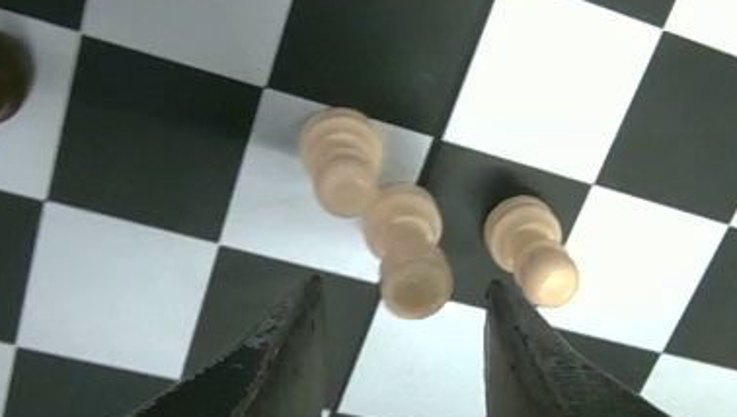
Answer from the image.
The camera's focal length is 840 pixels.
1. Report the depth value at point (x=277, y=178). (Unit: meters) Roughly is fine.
0.17 m
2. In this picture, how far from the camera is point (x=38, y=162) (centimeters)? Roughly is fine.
17 cm
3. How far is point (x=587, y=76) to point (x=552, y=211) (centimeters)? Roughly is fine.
3 cm
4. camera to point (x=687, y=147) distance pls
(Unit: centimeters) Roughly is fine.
18 cm
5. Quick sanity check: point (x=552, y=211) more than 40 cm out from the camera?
no
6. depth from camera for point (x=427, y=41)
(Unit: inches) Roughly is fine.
7 in
